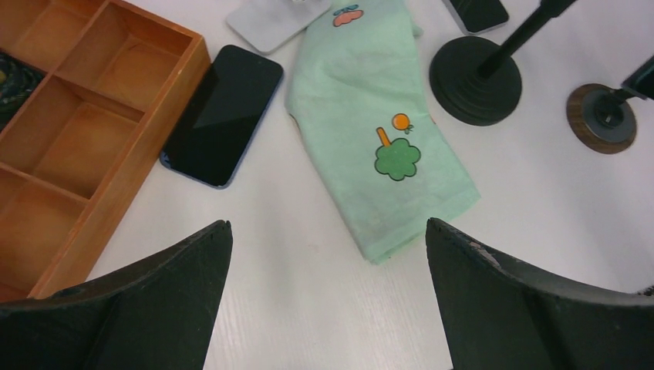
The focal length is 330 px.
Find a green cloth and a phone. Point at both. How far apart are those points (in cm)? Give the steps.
Green cloth: pixel (396, 179), depth ~ 33.9 cm
Phone: pixel (205, 148), depth ~ 31.9 cm
Difference in the image plane ~ 18.8 cm
Depth difference = 33.9 - 31.9 = 2.0 cm
Total distance = sqrt(difference in the image plane**2 + depth difference**2) = sqrt(18.8**2 + 2.0**2) = 18.9 cm
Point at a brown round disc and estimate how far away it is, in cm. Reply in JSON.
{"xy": [600, 146], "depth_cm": 39.6}
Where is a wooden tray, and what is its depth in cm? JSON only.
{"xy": [123, 62], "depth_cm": 33.2}
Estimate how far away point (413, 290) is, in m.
0.322
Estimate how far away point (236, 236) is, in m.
0.309
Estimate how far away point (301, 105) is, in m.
0.336
